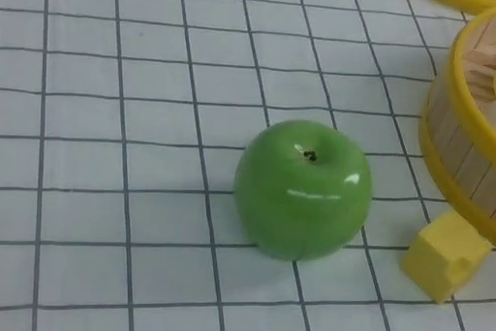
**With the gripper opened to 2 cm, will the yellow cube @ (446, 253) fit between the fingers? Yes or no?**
no

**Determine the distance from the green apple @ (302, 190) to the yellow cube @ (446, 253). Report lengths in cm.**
9.6 cm

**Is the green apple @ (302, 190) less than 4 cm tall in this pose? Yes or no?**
no

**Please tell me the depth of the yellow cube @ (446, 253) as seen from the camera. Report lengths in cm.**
50.5 cm

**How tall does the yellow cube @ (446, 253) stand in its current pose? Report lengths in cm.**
3.9 cm

